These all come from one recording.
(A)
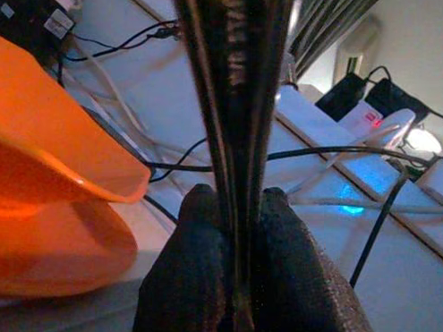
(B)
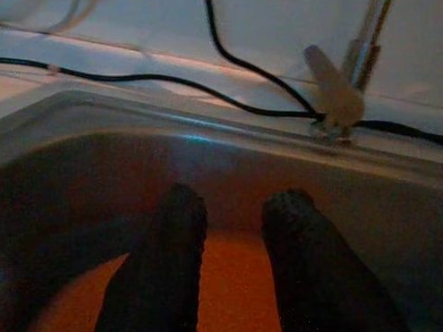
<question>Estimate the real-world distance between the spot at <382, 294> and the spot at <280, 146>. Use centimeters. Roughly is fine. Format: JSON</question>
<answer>{"answer_cm": 25}</answer>
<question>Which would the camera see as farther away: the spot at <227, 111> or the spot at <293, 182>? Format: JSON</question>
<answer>{"answer": "spot at <227, 111>"}</answer>
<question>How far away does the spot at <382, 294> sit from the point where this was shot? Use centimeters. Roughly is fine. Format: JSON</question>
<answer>{"answer_cm": 6}</answer>
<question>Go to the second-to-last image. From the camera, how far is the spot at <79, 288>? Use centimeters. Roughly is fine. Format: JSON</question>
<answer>{"answer_cm": 18}</answer>
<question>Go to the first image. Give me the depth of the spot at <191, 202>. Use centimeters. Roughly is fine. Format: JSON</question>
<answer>{"answer_cm": 8}</answer>
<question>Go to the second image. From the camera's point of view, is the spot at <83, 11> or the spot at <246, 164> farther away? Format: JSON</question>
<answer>{"answer": "spot at <83, 11>"}</answer>
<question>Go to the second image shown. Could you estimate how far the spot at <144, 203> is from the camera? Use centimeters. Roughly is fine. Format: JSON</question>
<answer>{"answer_cm": 30}</answer>
